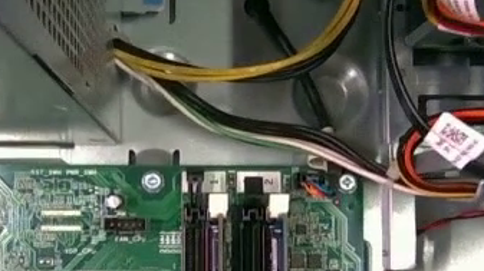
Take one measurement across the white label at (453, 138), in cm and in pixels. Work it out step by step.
True size ≈ 1.3 cm
Endpoints: (434, 125), (476, 155)
Size in pixels = sqrt((476 - 434)^2 + (155 - 125)^2) = 52 px
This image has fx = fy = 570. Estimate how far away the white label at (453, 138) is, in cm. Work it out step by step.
Distance = focal length * true size / size in pixels = 570 * 1.3 / 52 = 14.2 cm
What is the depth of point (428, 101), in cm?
21.8
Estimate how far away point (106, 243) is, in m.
0.21
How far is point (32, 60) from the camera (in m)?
0.10
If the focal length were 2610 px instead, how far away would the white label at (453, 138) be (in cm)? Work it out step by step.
Distance = focal length * true size / size in pixels = 2610 * 1.3 / 52 = 65.2 cm
